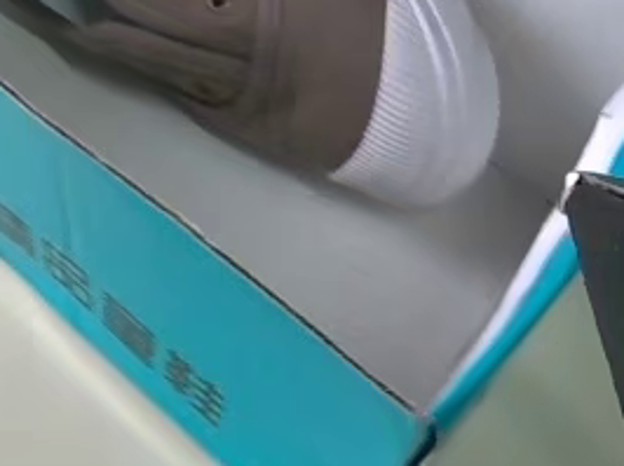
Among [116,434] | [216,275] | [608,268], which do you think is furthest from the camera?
[116,434]

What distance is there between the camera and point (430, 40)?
0.229 meters

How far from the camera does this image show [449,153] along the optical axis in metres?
0.236

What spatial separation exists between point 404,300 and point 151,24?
0.336 ft

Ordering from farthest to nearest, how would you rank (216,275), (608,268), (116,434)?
(116,434) → (216,275) → (608,268)

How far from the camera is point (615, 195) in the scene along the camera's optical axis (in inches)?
3.96

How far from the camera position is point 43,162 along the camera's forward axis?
17.8 centimetres

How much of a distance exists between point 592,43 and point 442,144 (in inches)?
1.92

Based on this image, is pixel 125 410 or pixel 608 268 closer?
pixel 608 268

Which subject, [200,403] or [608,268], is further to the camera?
[200,403]

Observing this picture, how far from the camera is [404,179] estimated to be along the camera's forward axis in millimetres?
242

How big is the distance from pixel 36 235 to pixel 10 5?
0.355 ft

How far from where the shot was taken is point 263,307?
0.521ft

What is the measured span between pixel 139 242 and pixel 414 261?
10.7 cm

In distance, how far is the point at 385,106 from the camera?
0.234m

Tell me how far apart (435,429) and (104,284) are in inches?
3.12

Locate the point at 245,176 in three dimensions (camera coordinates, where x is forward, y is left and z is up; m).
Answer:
(0.269, 0.020, 0.017)

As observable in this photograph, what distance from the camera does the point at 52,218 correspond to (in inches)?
7.60

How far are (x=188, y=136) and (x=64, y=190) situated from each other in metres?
0.095

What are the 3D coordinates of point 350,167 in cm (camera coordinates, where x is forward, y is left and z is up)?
(24.7, -1.0, 1.8)

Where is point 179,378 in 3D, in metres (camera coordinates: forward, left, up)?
(0.204, 0.029, -0.032)

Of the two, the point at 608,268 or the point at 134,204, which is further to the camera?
the point at 134,204

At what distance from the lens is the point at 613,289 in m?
0.101
